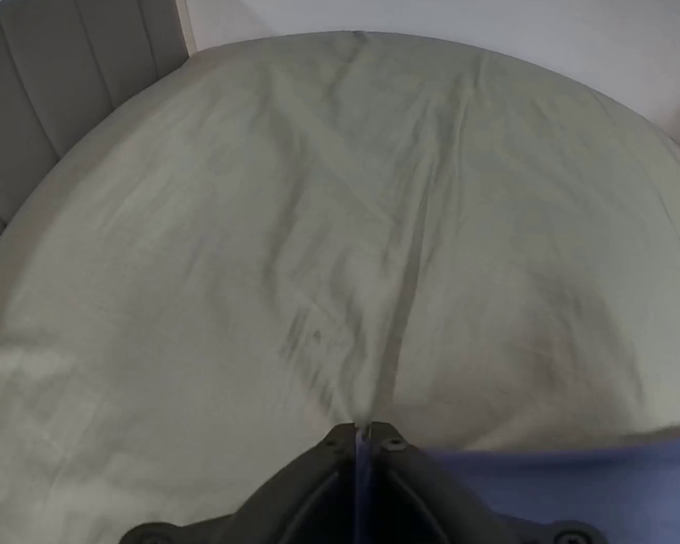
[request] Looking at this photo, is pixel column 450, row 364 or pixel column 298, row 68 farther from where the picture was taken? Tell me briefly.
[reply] Pixel column 298, row 68, it's more distant.
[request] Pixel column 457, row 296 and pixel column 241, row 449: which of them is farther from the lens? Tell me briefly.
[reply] Pixel column 457, row 296 sits farther back.
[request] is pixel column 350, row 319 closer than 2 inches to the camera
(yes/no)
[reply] no
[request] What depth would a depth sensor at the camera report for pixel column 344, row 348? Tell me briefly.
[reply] Roughly 4.9 inches.
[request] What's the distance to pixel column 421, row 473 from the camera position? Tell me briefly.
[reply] Around 2.6 inches.
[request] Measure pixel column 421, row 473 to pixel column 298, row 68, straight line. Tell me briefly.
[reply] Best guess: 17.7 inches.
